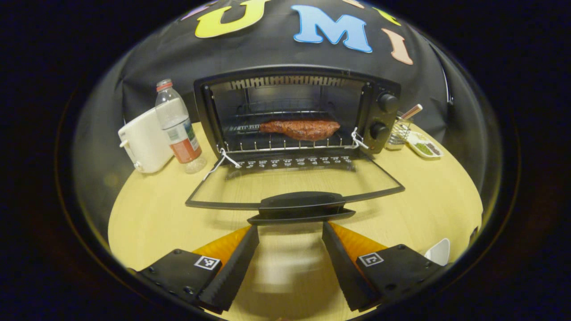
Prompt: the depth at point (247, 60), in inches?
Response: 15.2 in

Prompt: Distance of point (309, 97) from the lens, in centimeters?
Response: 41.1 cm

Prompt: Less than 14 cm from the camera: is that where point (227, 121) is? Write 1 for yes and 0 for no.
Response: 0

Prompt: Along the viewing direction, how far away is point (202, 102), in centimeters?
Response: 18.6 cm

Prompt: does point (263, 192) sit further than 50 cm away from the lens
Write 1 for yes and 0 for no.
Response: 0

